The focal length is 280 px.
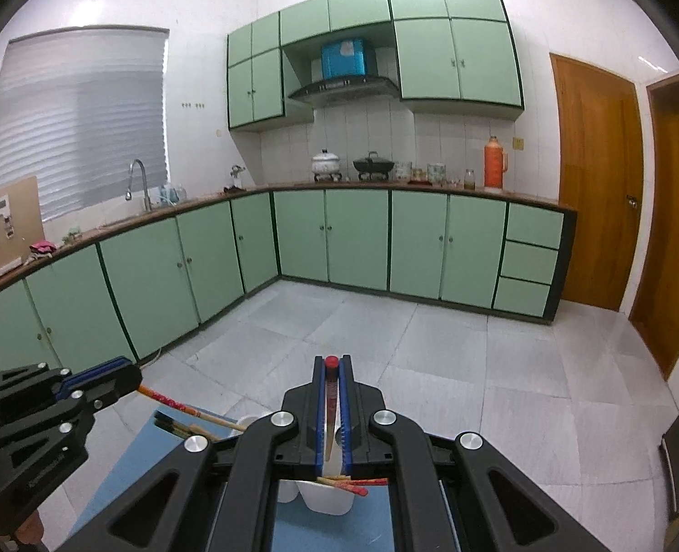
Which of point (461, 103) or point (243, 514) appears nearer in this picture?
point (243, 514)

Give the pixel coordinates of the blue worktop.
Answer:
(331, 541)

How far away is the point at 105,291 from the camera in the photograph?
3.329 feet

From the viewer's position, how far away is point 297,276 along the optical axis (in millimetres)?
2287

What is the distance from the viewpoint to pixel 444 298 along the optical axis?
1.777 meters

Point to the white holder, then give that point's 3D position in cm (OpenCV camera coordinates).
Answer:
(326, 501), at (-1.3, 25.6, 24.1)

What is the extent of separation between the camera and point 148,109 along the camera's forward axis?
4.650 feet

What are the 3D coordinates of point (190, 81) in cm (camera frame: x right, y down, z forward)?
(-120.1, -163.4, 164.8)

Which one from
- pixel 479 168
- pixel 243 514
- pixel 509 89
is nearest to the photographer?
pixel 243 514

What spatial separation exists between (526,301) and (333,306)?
1.301 metres

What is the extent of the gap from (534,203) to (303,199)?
5.104 feet

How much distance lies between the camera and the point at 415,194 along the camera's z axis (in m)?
1.617

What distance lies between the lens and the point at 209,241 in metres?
1.599

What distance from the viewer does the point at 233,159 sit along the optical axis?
7.561ft

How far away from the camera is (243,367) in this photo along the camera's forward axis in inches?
51.09

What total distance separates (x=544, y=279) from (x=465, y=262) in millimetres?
549

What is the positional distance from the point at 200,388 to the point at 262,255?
1.199 meters

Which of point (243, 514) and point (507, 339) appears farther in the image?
point (507, 339)

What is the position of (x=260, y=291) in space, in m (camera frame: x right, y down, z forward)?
(-0.627, 0.116, 2.169)
